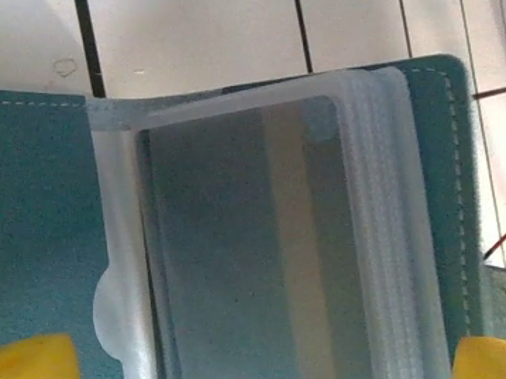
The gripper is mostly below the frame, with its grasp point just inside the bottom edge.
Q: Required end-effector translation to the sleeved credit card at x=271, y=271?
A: 2 millimetres right; 1 millimetre up; 24 millimetres forward
